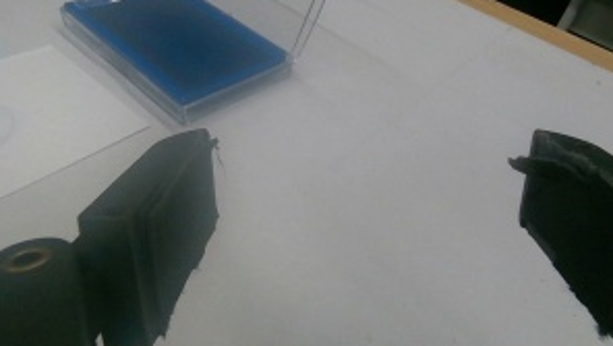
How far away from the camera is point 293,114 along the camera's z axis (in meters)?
0.278

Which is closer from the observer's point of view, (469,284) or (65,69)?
(469,284)

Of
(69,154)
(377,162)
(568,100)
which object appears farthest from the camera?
(568,100)

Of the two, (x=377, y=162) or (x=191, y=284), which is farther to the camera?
(x=377, y=162)

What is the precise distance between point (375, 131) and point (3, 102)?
0.211 metres

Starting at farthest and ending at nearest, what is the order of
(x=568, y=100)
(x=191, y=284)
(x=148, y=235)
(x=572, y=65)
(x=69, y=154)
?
(x=572, y=65), (x=568, y=100), (x=69, y=154), (x=191, y=284), (x=148, y=235)

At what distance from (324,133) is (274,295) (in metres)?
0.109

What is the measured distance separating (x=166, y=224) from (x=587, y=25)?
1.822 meters

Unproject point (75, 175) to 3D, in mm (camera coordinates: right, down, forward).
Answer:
(-111, 1, 224)

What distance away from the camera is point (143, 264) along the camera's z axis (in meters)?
0.069

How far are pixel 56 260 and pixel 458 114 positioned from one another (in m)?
0.281

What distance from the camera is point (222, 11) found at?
33.1 centimetres

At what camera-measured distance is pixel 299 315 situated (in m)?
0.188

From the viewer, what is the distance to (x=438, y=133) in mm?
285

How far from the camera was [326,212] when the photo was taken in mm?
228

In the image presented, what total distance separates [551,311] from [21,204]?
9.66 inches

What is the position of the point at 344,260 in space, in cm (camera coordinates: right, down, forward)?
(1.8, 4.0, 21.0)

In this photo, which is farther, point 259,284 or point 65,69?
point 65,69

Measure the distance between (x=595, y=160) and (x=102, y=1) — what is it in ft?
1.074

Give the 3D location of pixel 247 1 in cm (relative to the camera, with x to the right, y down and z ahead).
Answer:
(-4.2, -12.5, 32.1)

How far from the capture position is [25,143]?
23.4cm

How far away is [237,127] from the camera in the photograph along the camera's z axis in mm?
263

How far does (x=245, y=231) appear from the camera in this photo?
0.214 meters
